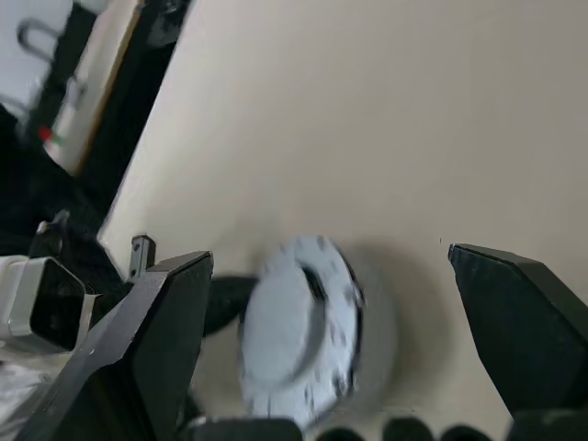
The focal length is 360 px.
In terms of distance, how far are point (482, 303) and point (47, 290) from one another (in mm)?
184

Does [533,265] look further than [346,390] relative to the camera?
No

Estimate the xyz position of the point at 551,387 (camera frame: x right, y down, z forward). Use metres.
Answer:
(0.048, 0.031, 0.066)

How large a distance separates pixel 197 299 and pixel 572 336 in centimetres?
7.5

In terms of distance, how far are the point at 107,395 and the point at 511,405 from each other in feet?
0.259

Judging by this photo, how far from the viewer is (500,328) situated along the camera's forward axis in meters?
0.080

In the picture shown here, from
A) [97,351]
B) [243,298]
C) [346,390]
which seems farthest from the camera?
[243,298]

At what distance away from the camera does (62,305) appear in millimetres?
180

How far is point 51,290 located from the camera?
17.5 centimetres

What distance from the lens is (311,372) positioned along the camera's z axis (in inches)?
6.13

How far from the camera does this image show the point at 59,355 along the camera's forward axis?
0.178 meters

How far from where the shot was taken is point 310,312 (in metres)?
0.160

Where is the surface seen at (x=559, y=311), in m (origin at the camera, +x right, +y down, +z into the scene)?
(0.049, 0.017, 0.064)

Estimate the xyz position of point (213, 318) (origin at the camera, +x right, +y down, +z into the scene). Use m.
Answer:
(-0.044, 0.059, 0.216)

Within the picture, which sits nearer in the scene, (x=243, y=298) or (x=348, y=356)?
(x=348, y=356)

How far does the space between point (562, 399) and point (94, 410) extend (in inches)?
3.08

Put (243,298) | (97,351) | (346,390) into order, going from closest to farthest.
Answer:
(97,351)
(346,390)
(243,298)

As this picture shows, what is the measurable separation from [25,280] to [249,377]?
0.379 feet

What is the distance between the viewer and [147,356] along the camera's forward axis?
6.2cm

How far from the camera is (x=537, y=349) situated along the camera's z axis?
69mm

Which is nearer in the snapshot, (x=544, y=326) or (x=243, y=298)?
(x=544, y=326)

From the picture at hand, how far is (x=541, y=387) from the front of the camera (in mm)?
68

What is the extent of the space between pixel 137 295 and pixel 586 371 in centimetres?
8.0
